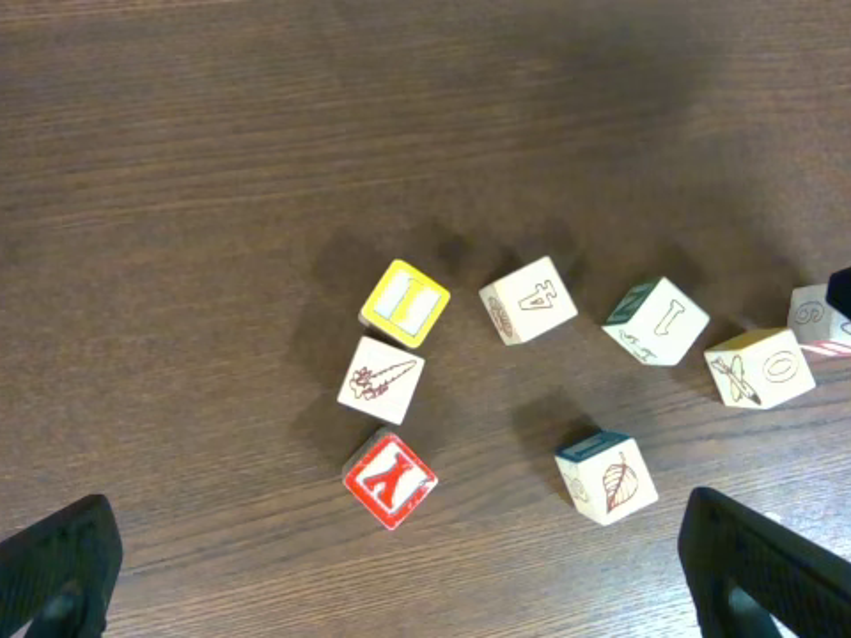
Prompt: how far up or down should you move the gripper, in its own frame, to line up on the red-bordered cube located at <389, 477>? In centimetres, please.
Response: Down: 9.5 centimetres

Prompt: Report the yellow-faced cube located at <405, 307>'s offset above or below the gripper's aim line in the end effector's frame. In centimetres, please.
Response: Down: 3.4 centimetres

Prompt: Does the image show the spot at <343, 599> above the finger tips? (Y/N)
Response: N

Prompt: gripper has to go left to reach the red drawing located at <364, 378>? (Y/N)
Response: Y

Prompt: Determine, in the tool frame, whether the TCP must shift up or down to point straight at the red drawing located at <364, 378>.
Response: Down

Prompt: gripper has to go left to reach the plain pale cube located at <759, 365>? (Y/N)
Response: N

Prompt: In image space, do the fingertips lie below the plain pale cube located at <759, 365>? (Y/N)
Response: Y

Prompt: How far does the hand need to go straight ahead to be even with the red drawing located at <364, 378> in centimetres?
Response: 14.1 centimetres

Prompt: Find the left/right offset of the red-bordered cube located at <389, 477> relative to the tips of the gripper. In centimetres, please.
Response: Left: 0.6 centimetres

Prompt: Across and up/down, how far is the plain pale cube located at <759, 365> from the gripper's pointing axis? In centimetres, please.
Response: Right: 16.8 centimetres, down: 6.6 centimetres

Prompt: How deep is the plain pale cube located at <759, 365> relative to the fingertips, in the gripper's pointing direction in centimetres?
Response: 16.2 centimetres

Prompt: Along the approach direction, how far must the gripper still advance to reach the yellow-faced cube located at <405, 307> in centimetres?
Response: 15.8 centimetres

